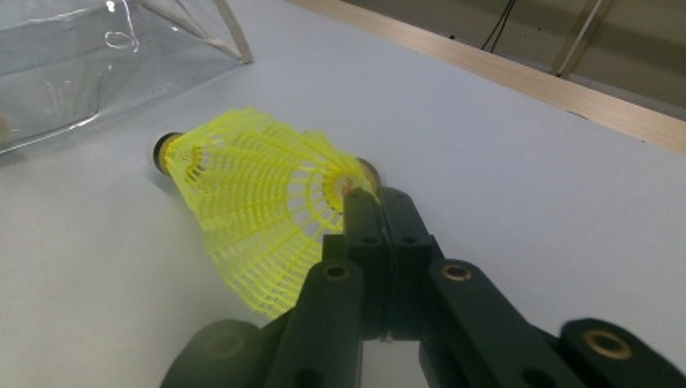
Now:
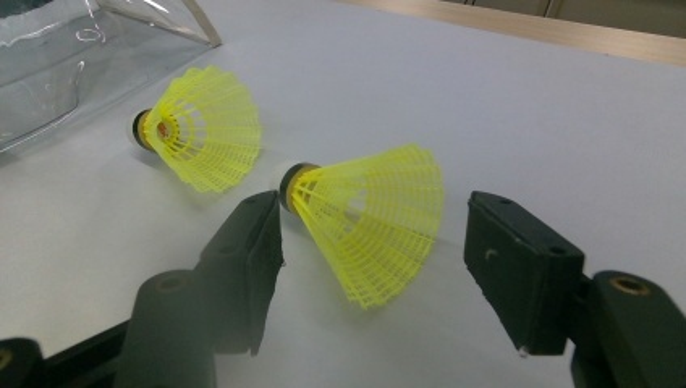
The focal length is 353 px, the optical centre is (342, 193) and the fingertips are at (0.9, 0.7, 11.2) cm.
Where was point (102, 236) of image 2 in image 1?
[104, 268]
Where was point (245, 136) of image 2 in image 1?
[269, 177]
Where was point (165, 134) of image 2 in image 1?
[187, 163]
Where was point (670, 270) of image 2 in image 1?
out of view
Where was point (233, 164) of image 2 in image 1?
[253, 205]
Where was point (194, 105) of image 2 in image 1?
[222, 137]
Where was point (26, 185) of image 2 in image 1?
[30, 192]
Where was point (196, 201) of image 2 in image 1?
[208, 239]
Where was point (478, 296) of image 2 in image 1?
out of view
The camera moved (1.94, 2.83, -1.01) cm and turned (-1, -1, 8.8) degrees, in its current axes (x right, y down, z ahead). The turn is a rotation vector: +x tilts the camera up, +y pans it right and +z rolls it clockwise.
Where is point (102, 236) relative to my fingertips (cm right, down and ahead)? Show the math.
Same point in image 1: (104, 268)
Lens distortion: small
Without the rotation = (104, 268) rotated by (1, 1, -8.8) degrees = (127, 295)
Parallax in y = 295 − 236 = 59 px
Pixels from centre = 295 − 193 = 102 px
Depth = (focal length × move down − pixels from centre × move ahead) ÷ parallax = (353 × 2.83 − 102 × (-1.01)) ÷ 59 = (998.99 − (-103.02)) ÷ 59 = 1102.01 ÷ 59 = 18.7 cm
Right of the camera ≈ -12.9 cm
Down from the camera ≈ 2.3 cm
From the fingertips = (right, down, depth) − fingertips = (-12.9, 2.3, 18.7) − (0.9, 0.7, 11.2) = (-13.8, 1.6, 7.5) cm
If I closed now, would that point be between the fingertips? no
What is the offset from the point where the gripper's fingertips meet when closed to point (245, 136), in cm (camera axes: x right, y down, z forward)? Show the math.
Same point in image 1: (269, 177)
Lens distortion: small
Without the rotation = (269, 177) rotated by (1, 1, -8.8) degrees = (273, 182)
Parallax in y = 182 − 136 = 46 px
Pixels from centre = 182 − 193 = -11 px
Depth = (focal length × move down − pixels from centre × move ahead) ÷ parallax = (353 × 2.83 − (-11) × (-1.01)) ÷ 46 = (998.99 − 11.11) ÷ 46 = 987.88 ÷ 46 = 21.5 cm
Right of the camera = (x − centre x) × depth ÷ focal length = (245 − 342) × 21.5 ÷ 353 = -5.9 cm
Down from the camera = (y − centre y) × depth ÷ focal length = (136 − 193) × 21.5 ÷ 353 = -3.5 cm
From the fingertips = (right, down, depth) − fingertips = (-5.9, -3.5, 21.5) − (0.9, 0.7, 11.2) = (-6.8, -4.2, 10.3) cm
If I closed now, would that point be between the fingertips? no
